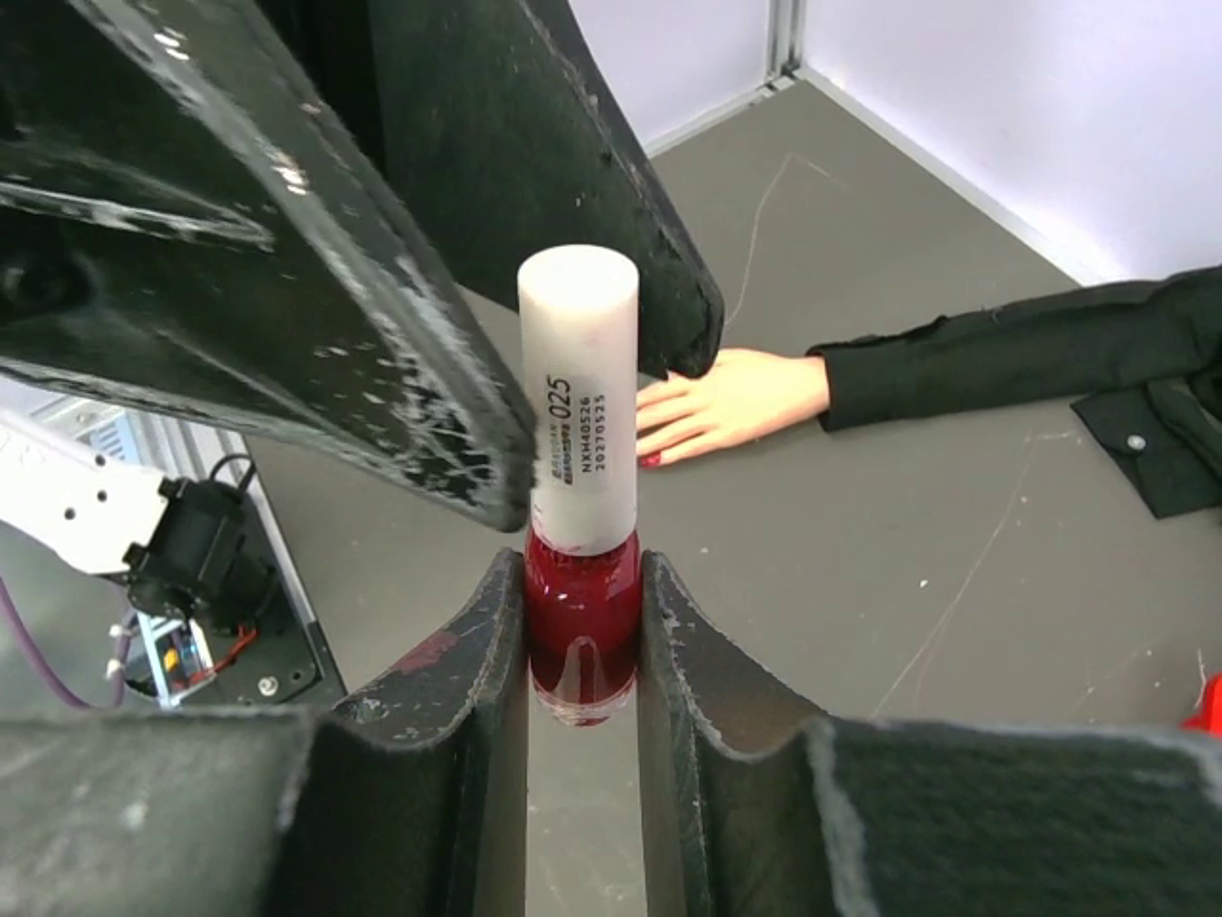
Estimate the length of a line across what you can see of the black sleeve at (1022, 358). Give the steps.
Actual size: about 8.0 cm
Edges: (1013, 304), (1029, 400)
Size in pixels = sqrt((1029 - 1013)^2 + (400 - 304)^2) = 97 px
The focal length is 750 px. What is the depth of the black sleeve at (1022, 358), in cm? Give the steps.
Depth = focal length * actual size / size in pixels = 750 * 8.0 / 97 = 61.9 cm
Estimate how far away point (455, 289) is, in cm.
7.5
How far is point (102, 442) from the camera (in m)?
0.70
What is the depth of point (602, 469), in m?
0.11
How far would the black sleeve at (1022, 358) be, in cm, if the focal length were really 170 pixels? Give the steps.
Depth = focal length * actual size / size in pixels = 170 * 8.0 / 97 = 14.0 cm
